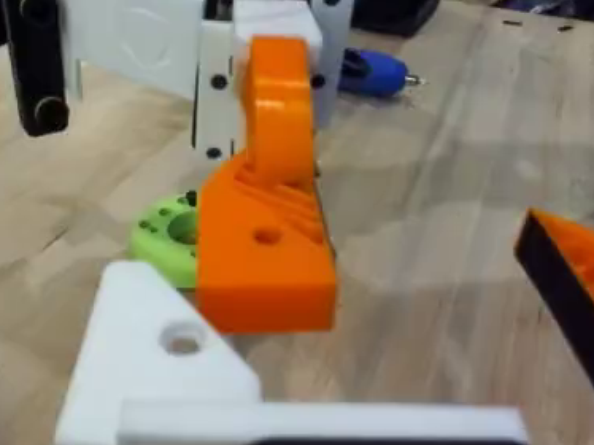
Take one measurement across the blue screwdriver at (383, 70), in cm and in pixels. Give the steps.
True span ≈ 4.7 cm
Edge pixels: (378, 97), (386, 54)
Span in pixels = √((386 - 378)² + (97 - 54)²) = 44 px
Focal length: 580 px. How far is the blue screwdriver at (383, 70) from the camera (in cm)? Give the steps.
Depth = focal length × true span / span in pixels = 580 × 4.7 / 44 = 62.0 cm
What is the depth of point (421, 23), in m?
0.806
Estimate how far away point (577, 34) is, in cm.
80.8
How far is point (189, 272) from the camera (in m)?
0.383
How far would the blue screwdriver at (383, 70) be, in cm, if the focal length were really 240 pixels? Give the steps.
Depth = focal length × true span / span in pixels = 240 × 4.7 / 44 = 25.6 cm
